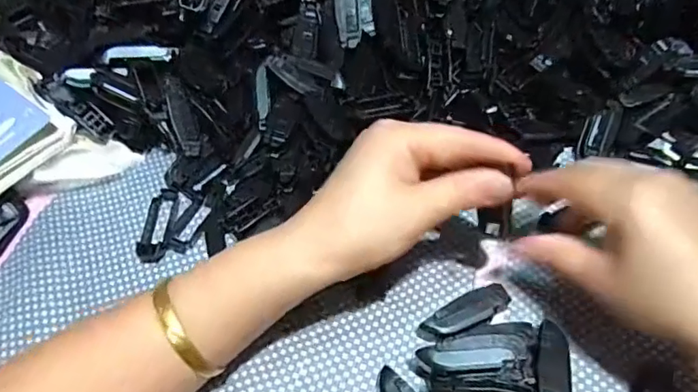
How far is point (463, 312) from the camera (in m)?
0.301
